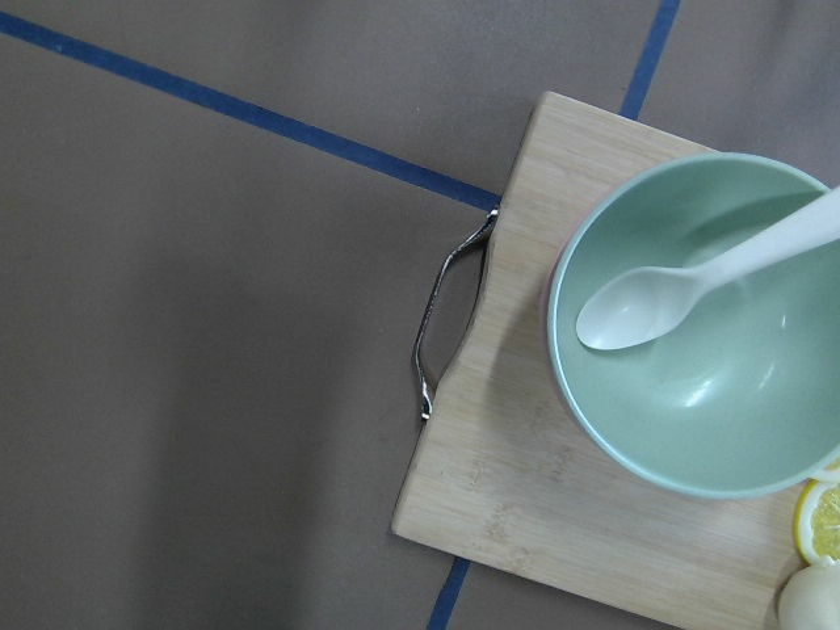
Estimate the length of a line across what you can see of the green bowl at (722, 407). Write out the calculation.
Real span ≈ 13.3 cm
Edges: (693, 156), (693, 494)
Span in the image = 494 − 156 = 338 px
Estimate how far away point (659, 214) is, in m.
0.268
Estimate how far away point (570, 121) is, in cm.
30.2
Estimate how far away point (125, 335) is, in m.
0.313
